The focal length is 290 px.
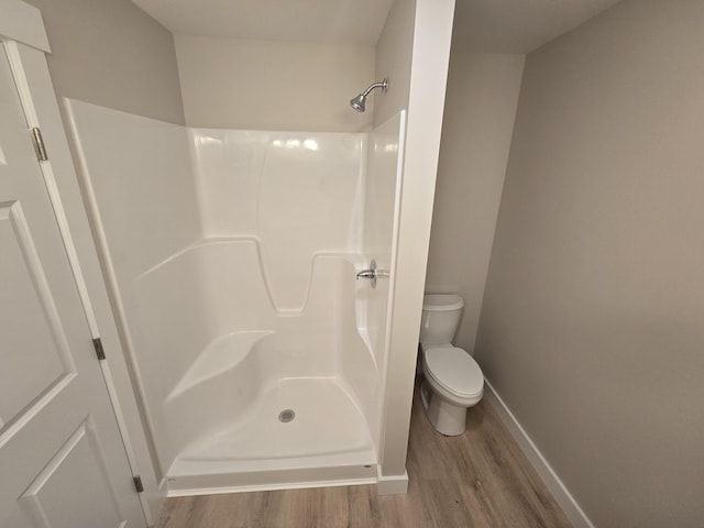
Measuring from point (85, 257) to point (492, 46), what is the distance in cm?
207

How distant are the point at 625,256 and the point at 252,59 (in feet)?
6.79

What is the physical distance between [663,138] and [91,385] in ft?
7.00

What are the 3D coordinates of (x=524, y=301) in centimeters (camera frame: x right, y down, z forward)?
(100, 22, 168)

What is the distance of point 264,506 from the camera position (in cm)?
137

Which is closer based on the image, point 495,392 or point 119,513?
point 119,513

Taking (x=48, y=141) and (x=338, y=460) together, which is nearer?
(x=48, y=141)

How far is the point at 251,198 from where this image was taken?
1.86 metres

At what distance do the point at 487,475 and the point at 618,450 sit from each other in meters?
0.65

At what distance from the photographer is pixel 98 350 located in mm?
1022

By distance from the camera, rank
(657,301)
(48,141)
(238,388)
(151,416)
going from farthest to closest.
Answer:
(238,388) > (151,416) > (657,301) > (48,141)

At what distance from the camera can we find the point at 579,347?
132 centimetres

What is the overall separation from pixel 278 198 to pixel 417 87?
1158 mm

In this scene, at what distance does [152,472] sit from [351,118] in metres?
2.10

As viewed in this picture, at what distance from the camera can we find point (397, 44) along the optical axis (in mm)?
1147

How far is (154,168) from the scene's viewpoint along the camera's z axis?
137 centimetres

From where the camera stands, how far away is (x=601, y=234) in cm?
121

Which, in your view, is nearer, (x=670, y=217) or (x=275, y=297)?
(x=670, y=217)

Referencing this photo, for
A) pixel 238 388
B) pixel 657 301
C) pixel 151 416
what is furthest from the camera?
pixel 238 388

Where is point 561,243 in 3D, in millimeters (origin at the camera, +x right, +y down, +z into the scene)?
(1021, -99, 1415)

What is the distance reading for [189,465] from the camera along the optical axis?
55.9 inches

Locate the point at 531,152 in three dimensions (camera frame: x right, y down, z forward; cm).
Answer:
(100, -62, 161)

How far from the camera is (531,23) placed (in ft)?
4.24
